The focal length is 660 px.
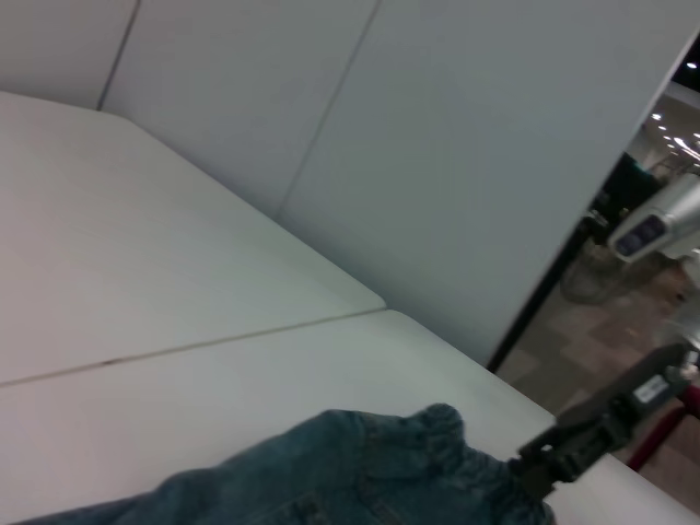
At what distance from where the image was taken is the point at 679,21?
72.7cm

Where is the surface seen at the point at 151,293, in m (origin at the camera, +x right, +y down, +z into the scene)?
(-0.169, 0.024, 0.591)

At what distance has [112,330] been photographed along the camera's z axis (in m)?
0.510

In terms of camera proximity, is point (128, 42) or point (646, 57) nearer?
point (646, 57)

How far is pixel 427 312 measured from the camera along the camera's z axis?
0.893 meters

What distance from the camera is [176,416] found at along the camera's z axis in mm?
449

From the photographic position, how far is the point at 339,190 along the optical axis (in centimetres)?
92.8

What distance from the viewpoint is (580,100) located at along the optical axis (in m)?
0.781

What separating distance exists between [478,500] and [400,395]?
14.9 centimetres

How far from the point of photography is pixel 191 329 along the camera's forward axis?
22.22 inches

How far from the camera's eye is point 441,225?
0.871m

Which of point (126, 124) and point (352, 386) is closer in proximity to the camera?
point (352, 386)

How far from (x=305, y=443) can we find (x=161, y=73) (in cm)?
76.9

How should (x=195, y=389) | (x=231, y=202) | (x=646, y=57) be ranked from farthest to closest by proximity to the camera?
(x=231, y=202)
(x=646, y=57)
(x=195, y=389)

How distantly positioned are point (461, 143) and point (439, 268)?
0.163 m

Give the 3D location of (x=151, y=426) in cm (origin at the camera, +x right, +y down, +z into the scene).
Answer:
(-12.2, 10.2, 42.9)

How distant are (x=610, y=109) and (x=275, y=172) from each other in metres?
0.454

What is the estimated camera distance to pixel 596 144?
2.559 ft

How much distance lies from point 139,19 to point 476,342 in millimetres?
701

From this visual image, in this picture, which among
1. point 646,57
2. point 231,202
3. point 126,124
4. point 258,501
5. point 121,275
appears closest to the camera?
point 258,501

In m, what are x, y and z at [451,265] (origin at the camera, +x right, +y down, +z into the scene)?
(0.142, -0.001, 0.873)

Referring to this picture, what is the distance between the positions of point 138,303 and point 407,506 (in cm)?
27.6

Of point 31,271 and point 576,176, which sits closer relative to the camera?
point 31,271
